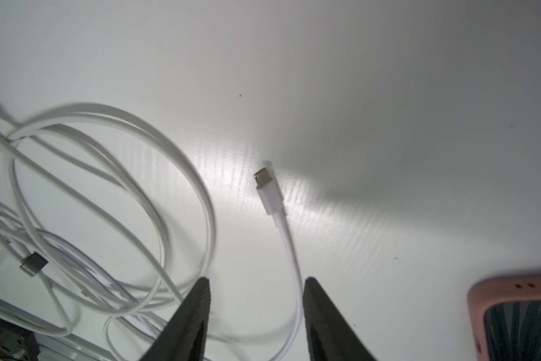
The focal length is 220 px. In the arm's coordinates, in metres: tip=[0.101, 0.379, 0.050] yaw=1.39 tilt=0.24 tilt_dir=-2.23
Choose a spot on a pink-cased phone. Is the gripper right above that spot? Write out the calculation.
Pink-cased phone: pixel (488, 293)
Where the gripper would land: (271, 230)
Gap right in the image ≈ 0.111 m
Gap up in the image ≈ -0.013 m
Image right, in the arm's axes = (cos(yaw), sin(yaw)) = (cos(1.39), sin(1.39)) = (0.180, 0.984)
Image up, in the arm's axes = (-sin(yaw), cos(yaw)) = (-0.984, 0.180)
Move = gap right × image right + gap up × image up = 0.111 × (0.180, 0.984) + (-0.013) × (-0.984, 0.180) = (0.033, 0.107) m
New position = tip + move = (0.101, 0.379) + (0.033, 0.107) = (0.134, 0.486) m
Distance to move = √(0.033² + 0.107²) = 0.112 m
Lined up (within 0.02 m)? 0.112 ≥ 0.02, so no
